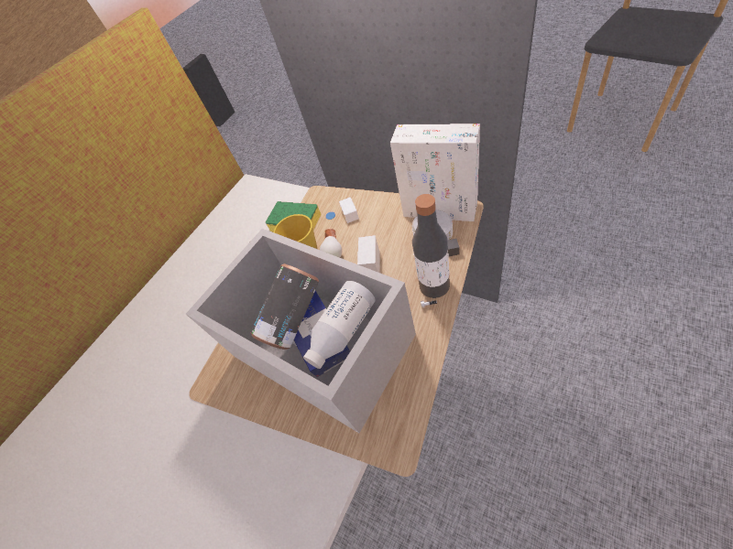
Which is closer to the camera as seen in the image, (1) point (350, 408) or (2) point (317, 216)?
(1) point (350, 408)

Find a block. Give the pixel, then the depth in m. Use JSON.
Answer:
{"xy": [368, 252], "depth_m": 0.785}

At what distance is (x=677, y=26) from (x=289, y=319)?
2241 mm

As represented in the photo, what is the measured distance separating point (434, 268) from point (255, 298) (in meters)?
0.344

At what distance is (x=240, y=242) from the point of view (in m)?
0.958

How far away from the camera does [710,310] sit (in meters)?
1.442

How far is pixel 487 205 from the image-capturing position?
4.012ft

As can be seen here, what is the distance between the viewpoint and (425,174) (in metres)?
0.773

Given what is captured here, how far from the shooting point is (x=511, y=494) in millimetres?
1236

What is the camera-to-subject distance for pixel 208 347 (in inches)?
31.31

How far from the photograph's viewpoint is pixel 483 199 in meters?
1.210

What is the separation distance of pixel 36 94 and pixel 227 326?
52.7 centimetres

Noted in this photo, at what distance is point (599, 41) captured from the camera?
1798 mm

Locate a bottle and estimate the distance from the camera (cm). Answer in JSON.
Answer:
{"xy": [431, 250], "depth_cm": 63.8}

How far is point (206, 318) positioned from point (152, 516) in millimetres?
332

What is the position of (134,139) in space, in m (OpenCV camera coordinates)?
(-0.509, -0.296, 0.849)

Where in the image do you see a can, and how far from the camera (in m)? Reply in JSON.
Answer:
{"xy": [284, 307], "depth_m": 0.582}

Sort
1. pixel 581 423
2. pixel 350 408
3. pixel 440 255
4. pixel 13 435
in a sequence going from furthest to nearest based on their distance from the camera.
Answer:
pixel 581 423, pixel 13 435, pixel 440 255, pixel 350 408

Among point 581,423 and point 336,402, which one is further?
point 581,423

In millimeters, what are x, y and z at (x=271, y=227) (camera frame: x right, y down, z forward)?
(-229, -114, 936)
